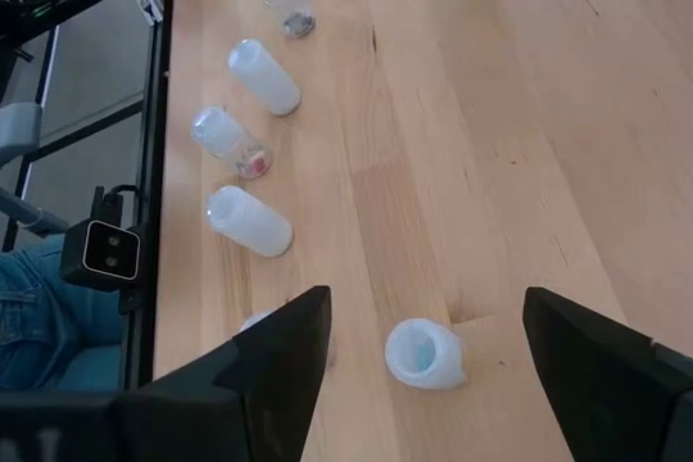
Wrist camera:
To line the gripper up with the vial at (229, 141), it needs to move 136 mm left.
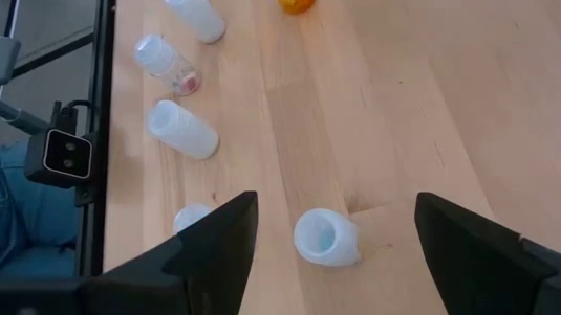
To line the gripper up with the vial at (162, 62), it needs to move 144 mm left.
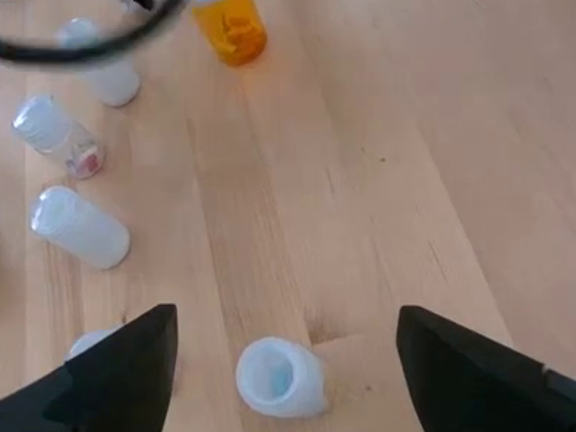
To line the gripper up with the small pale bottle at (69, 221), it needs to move 113 mm left.
